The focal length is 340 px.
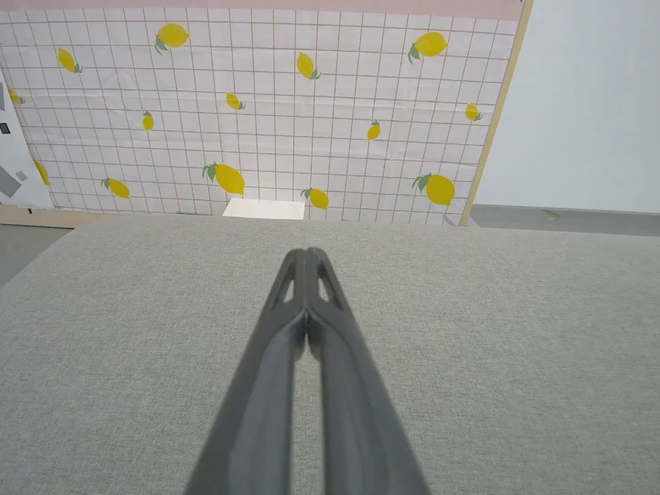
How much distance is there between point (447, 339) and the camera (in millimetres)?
286

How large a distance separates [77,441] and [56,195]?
1.044 meters

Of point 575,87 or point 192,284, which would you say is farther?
point 575,87

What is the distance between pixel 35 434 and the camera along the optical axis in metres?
0.192

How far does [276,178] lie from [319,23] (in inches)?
15.23

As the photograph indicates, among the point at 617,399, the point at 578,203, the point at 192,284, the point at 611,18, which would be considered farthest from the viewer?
the point at 578,203

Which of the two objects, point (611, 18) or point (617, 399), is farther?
point (611, 18)

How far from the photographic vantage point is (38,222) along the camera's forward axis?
0.983 metres

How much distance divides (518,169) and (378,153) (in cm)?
52.8

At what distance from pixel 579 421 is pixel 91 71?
106.0 centimetres

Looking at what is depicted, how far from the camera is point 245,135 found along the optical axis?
33.52 inches

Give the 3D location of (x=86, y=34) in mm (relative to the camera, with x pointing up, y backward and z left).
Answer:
(502, -693, 569)

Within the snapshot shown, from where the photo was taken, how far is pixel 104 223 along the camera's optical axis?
436mm

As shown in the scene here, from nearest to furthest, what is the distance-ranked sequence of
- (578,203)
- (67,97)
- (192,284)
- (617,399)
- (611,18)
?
(617,399) < (192,284) < (67,97) < (611,18) < (578,203)

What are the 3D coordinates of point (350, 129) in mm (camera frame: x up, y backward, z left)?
(304, -857, -51)

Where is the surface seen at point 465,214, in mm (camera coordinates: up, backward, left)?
(96, -1006, -387)

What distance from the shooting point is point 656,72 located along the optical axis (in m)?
0.974

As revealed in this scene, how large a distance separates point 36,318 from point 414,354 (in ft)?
1.088

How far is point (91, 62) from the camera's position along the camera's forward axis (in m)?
0.726

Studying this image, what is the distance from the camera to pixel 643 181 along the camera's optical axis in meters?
1.169

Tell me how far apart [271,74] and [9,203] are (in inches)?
37.16

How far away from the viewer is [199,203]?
0.961 m

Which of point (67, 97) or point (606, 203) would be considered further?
point (606, 203)
